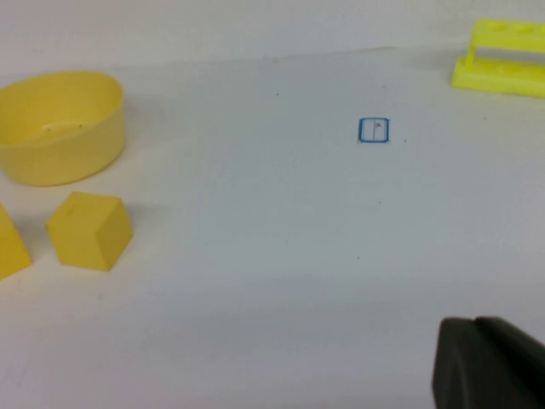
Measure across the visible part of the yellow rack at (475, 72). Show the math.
Physical size ≈ 7.0 cm
Opposite edges: (498, 91), (505, 20)
Size in the image = √((505 − 498)² + (91 − 20)²) = 71 px
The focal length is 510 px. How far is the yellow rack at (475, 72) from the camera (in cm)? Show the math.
Depth = focal length × physical size / size in the image = 510 × 7.0 / 71 = 50.3 cm
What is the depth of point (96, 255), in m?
0.352
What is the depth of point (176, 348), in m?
0.311
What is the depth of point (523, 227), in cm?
36.8
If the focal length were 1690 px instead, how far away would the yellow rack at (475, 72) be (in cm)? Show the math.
Depth = focal length × physical size / size in the image = 1690 × 7.0 / 71 = 166.6 cm
